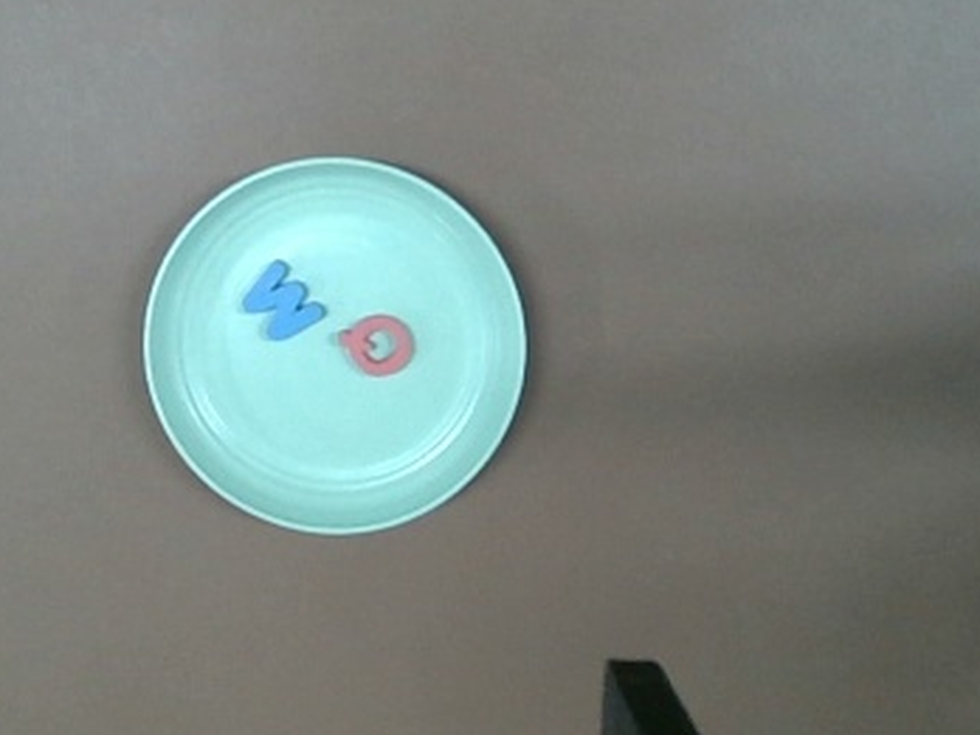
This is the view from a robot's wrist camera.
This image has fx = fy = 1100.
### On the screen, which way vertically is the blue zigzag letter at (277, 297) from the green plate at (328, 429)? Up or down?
Up.

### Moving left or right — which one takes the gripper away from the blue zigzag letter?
Right.

